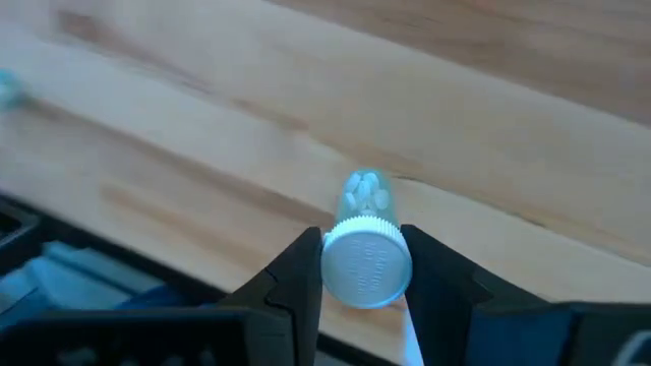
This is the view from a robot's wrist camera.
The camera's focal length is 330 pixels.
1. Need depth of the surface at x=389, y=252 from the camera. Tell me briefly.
The surface at x=389, y=252 appears at a camera distance of 8.7 cm.
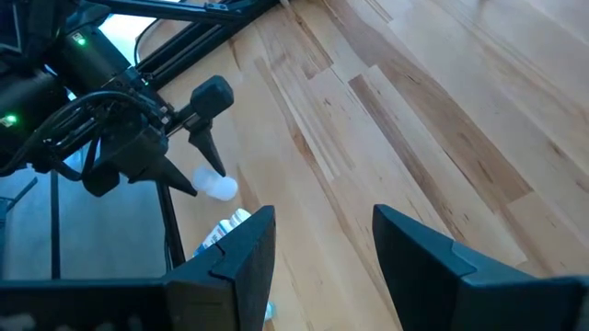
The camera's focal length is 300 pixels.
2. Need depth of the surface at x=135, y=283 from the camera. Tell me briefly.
The surface at x=135, y=283 appears at a camera distance of 3.5 cm.
